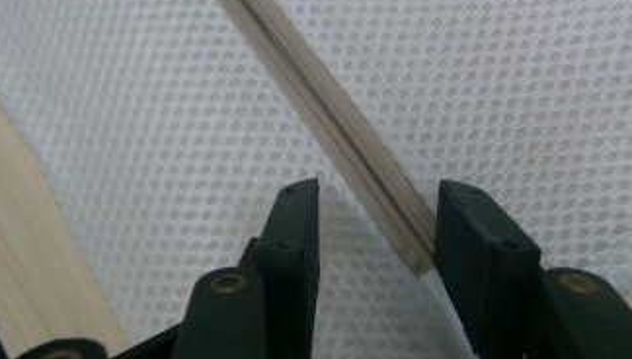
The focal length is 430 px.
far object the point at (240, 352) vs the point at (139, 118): The point at (139, 118)
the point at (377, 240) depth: 4.6 inches
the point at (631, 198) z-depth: 4.1 inches
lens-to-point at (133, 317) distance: 4.9 inches
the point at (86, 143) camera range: 5.5 inches
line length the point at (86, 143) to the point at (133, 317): 2.2 inches
